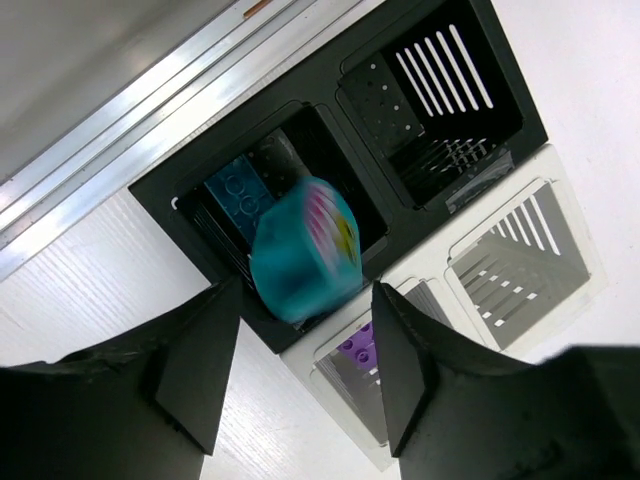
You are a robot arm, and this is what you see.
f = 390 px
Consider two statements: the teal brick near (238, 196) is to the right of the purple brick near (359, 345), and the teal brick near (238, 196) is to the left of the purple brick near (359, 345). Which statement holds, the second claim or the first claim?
the second claim
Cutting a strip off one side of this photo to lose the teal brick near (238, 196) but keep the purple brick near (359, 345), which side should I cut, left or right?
left
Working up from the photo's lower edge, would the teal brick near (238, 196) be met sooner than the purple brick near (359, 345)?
no
